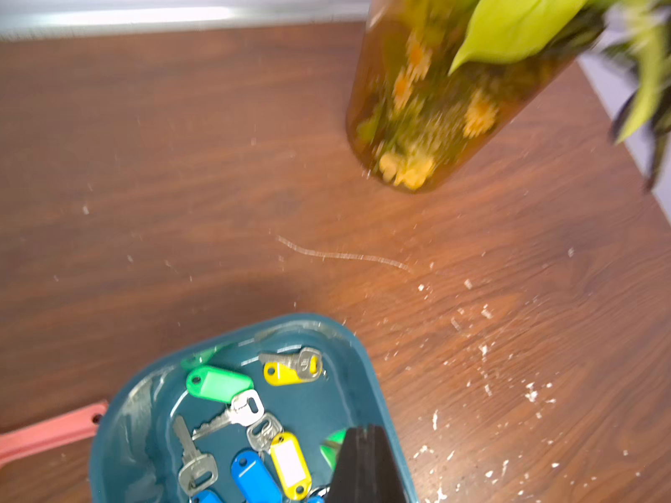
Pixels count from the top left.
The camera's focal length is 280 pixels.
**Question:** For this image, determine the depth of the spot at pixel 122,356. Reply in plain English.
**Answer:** Maybe 0.224 metres.

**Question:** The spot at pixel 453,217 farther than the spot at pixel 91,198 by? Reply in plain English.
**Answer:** The spot at pixel 453,217 is farther by 0.065 metres.

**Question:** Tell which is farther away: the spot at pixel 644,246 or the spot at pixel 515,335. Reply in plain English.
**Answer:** The spot at pixel 644,246 is farther.

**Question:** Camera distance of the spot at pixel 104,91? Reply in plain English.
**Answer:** I'd say 0.289 metres.

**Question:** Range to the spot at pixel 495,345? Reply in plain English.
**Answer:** Looks like 0.284 metres.

